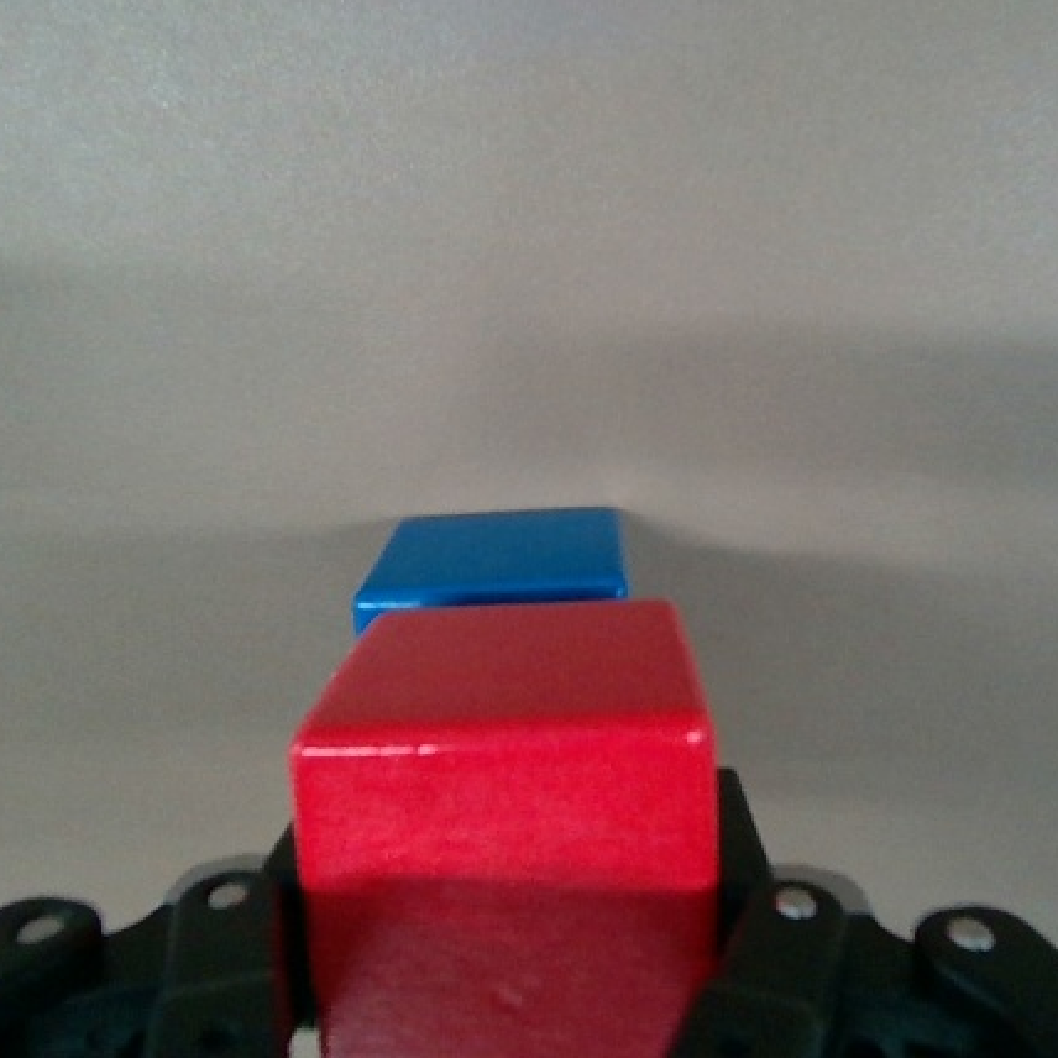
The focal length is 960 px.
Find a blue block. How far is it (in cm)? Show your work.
Pixel: (507, 557)
Edges: (370, 578), (622, 542)
Size in pixels = sqrt((622 - 370)**2 + (578 - 542)**2) = 255 px
Physical size ~ 5.0 cm
Depth = focal length * physical size / size in pixels = 960 * 5.0 / 255 = 18.8 cm
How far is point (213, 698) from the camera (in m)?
0.229
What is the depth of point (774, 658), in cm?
22.7
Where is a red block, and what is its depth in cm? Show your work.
Pixel: (507, 812)
Edges: (296, 838), (714, 826)
Size in pixels = sqrt((714 - 296)**2 + (838 - 826)**2) = 418 px
Physical size ~ 5.2 cm
Depth = focal length * physical size / size in pixels = 960 * 5.2 / 418 = 11.9 cm
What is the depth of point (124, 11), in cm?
19.2
